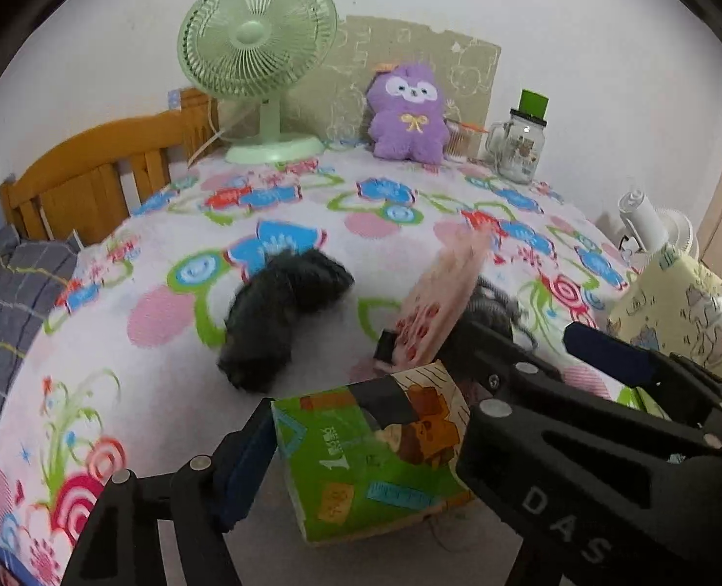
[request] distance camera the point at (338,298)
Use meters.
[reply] 0.197 m
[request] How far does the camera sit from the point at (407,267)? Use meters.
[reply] 0.230 m
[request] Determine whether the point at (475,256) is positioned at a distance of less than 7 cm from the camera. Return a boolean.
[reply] False
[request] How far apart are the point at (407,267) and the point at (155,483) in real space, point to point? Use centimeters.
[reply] 21.0 cm
